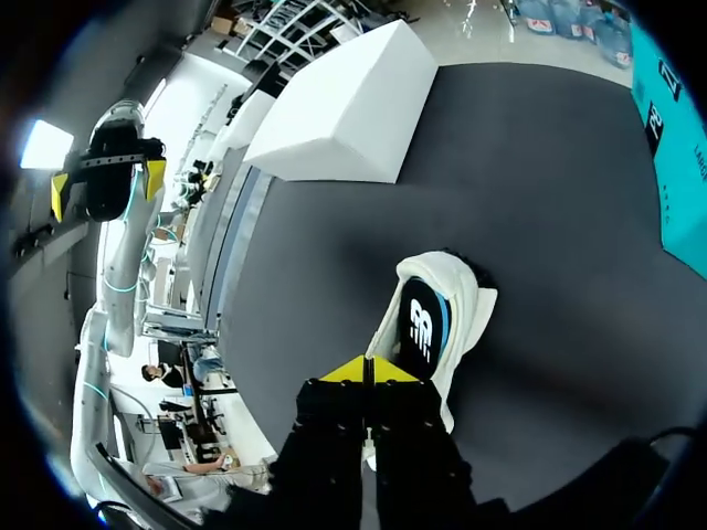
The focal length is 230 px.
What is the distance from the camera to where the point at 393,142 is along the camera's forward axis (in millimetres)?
307

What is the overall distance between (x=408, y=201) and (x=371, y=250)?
91mm

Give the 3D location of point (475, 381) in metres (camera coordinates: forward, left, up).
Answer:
(0.226, -0.121, -0.126)

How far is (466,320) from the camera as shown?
179 millimetres

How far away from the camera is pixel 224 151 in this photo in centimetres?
158.4

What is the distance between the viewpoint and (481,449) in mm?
196

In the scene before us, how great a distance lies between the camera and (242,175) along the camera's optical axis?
925 mm

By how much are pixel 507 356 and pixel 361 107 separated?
342mm

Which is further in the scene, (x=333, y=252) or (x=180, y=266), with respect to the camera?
(x=180, y=266)

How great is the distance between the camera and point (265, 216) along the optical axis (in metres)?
0.61

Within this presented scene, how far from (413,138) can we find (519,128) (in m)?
0.17

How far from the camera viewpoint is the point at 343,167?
13.39 inches

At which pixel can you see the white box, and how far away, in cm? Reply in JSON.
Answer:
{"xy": [344, 110], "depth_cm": 22.8}

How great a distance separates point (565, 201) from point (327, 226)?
386 mm

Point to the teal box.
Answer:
(674, 145)

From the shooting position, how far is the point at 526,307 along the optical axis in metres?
0.21

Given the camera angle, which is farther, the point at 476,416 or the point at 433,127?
the point at 433,127

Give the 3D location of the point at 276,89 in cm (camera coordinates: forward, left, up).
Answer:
(243.0, 138.1, 268.1)

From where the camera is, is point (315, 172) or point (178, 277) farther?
point (178, 277)
